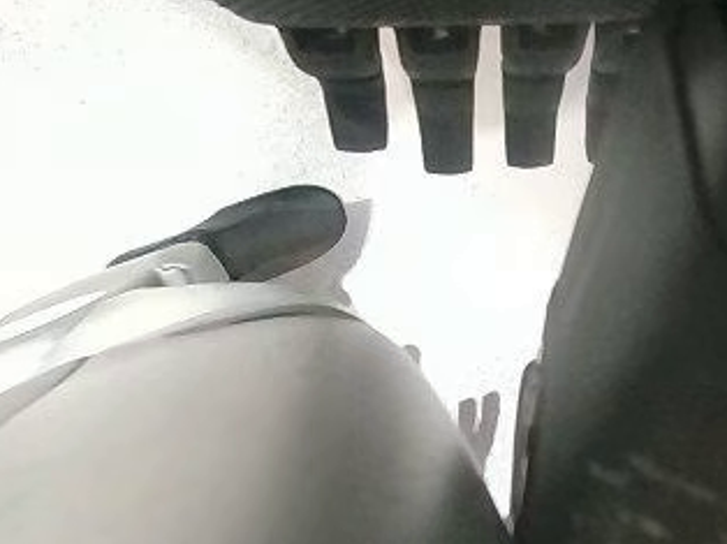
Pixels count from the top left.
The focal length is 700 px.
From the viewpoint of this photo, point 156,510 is 9.5 cm away.
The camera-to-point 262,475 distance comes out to 9.5 cm.
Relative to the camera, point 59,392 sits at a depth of 10.9 cm.
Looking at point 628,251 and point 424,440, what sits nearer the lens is point 628,251.
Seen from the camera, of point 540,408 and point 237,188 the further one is point 237,188.
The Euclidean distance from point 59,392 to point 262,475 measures 3.3 cm.
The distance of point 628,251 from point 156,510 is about 6.6 cm.
